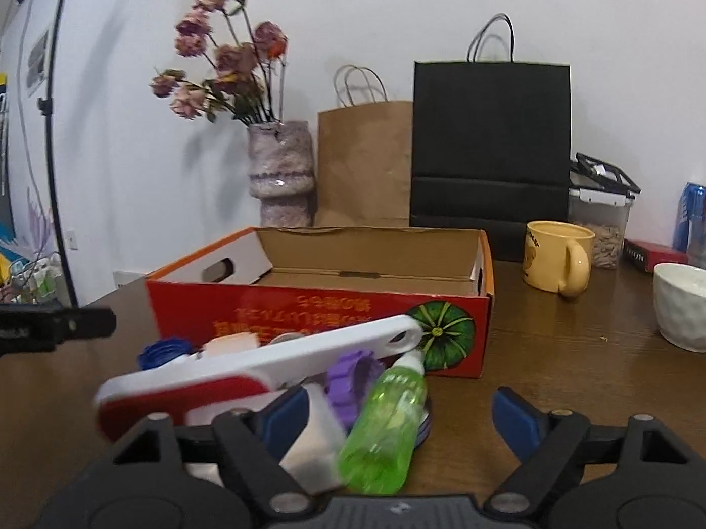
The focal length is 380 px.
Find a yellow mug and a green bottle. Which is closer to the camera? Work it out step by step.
Yellow mug: pixel (558, 255), depth ≈ 43.7 cm
Green bottle: pixel (386, 430), depth ≈ 17.2 cm
Comparison: 17.2 < 43.7
Closer: green bottle
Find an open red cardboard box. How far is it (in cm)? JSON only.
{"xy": [320, 314], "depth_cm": 29.0}
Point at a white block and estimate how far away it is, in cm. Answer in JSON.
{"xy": [315, 450], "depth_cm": 17.4}
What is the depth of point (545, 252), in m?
0.448
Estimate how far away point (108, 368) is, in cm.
29.0
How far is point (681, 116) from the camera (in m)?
0.488
